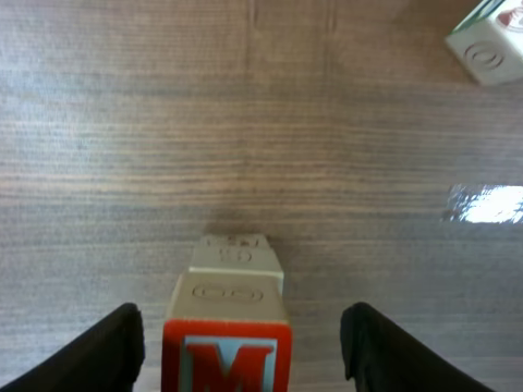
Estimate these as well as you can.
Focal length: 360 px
The white cube located at (514, 32) sits on which side of the fingers, left or right? -> right
In the approach direction, what's the distance between the fingertips and the white cube located at (514, 32) (inches)? -> 3.1
Estimate how far from the lens the narrow pale wooden-cube tower located at (227, 332) is. Report lengths in inches. -> 3.2
quick one: wrist camera frame, up or down for the fingers to point at the white cube located at (514, 32) -> up
